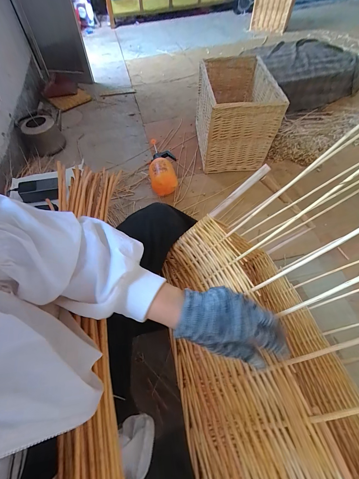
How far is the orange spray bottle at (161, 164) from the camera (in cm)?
116.8
